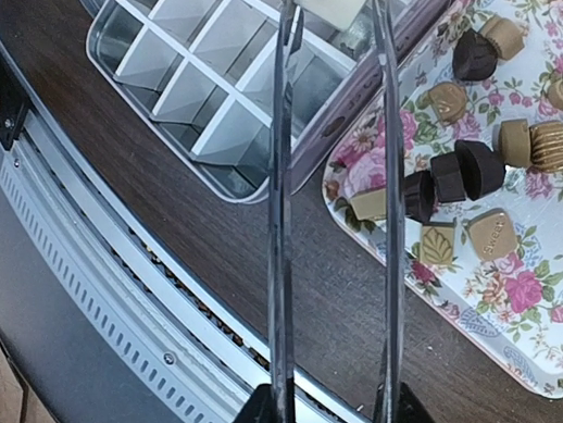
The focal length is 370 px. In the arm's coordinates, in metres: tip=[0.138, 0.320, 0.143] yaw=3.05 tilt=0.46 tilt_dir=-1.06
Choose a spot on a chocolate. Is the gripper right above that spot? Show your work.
Chocolate: pixel (475, 58)
Spot straight below the gripper: (391, 282)
Error right in the picture ≈ 0.051 m
Error up in the picture ≈ 0.124 m
Picture right, in the arm's axes = (cos(yaw), sin(yaw)) = (cos(3.05), sin(3.05)) = (-0.996, 0.091)
Picture up, in the arm's axes = (-sin(yaw), cos(yaw)) = (-0.091, -0.996)
Move = error right × picture right + error up × picture up = 0.051 × (-0.996, 0.091) + 0.124 × (-0.091, -0.996) = (-0.062, -0.119) m
New position = tip + move = (0.138, 0.320) + (-0.062, -0.119) = (0.076, 0.201) m
Distance to move = √((-0.062)² + (-0.119)²) = 0.134 m
Lined up (within 0.02 m)? 0.134 ≥ 0.02, so no
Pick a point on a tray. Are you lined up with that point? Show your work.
Tray: pixel (554, 308)
Spot straight below the gripper: (391, 282)
Error right in the picture ≈ 0.104 m
Error up in the picture ≈ -0.016 m
Picture right, in the arm's axes = (cos(yaw), sin(yaw)) = (cos(3.05), sin(3.05)) = (-0.996, 0.091)
Picture up, in the arm's axes = (-sin(yaw), cos(yaw)) = (-0.091, -0.996)
Move = error right × picture right + error up × picture up = 0.104 × (-0.996, 0.091) + (-0.016) × (-0.091, -0.996) = (-0.102, 0.025) m
New position = tip + move = (0.138, 0.320) + (-0.102, 0.025) = (0.036, 0.345) m
Distance to move = √((-0.102)² + 0.025²) = 0.105 m
Lined up (within 0.02 m)? 0.105 ≥ 0.02, so no
